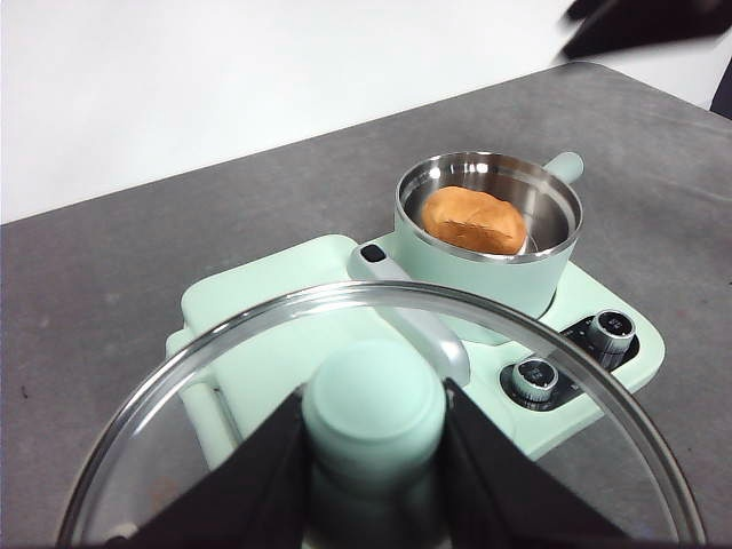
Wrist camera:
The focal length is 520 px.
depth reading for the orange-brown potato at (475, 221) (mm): 438
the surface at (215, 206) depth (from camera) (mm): 672
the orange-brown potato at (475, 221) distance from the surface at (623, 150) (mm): 474
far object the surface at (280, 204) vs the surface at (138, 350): surface at (280, 204)
